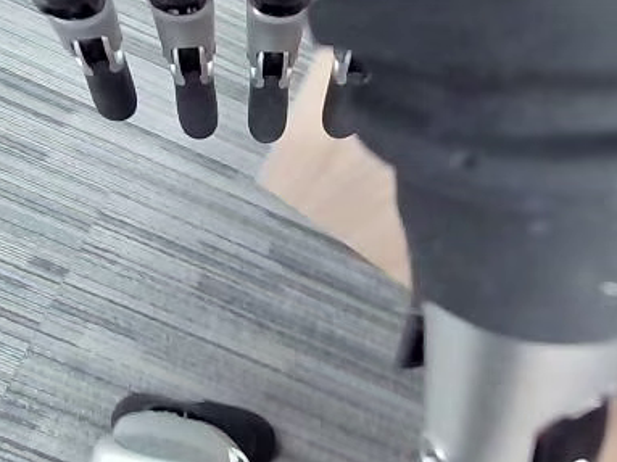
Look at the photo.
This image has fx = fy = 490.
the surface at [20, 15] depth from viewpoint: 25.1 in
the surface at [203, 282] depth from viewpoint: 24.3 in
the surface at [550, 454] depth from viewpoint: 2.6 in
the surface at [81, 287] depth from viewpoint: 22.6 in
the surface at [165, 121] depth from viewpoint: 25.8 in
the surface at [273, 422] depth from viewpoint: 23.6 in
